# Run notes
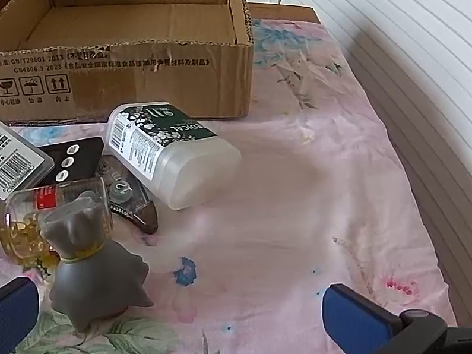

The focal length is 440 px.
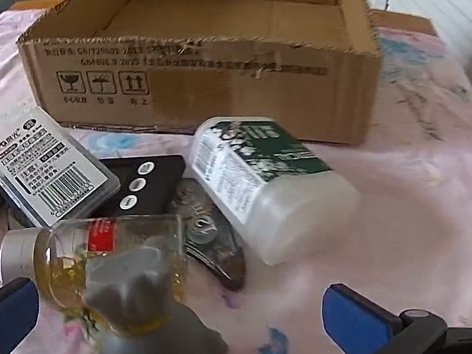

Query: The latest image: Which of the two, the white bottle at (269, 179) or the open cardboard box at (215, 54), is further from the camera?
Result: The open cardboard box is further away.
